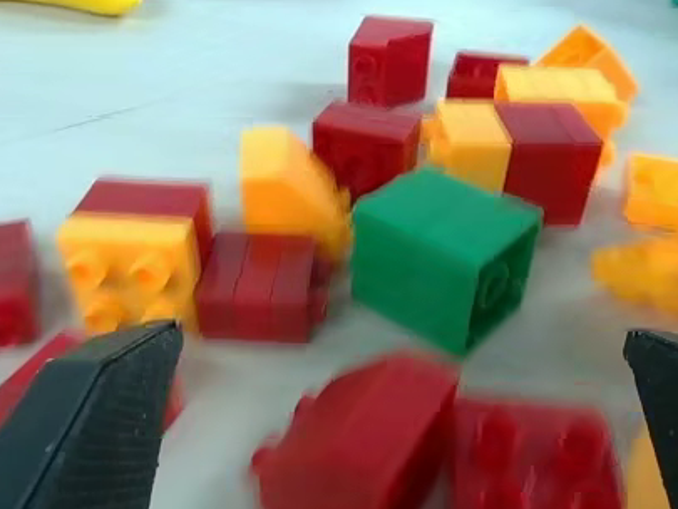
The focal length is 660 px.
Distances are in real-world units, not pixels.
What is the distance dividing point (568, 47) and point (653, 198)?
0.101 meters

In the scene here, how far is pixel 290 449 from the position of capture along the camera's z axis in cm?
13.2

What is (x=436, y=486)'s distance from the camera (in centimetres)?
14.2

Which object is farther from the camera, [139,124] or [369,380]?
[139,124]

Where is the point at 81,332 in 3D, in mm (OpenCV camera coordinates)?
(-72, 22, 184)

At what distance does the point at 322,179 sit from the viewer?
21.4 cm

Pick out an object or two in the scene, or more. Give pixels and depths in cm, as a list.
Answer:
- green block [442, 257]: 17.0 cm

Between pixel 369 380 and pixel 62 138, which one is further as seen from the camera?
pixel 62 138

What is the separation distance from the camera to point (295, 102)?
0.311 m

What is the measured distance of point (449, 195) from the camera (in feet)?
0.621

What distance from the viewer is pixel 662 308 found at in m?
0.190

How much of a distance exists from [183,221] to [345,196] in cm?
6.5

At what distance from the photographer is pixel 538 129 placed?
21.1 cm

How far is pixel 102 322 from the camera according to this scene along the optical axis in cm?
17.4

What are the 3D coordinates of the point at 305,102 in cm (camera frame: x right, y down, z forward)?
(-1.5, -6.9, 31.1)

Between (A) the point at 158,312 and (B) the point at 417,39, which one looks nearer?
(A) the point at 158,312

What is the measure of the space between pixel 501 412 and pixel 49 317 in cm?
13.3

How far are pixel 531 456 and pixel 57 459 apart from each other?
0.284ft
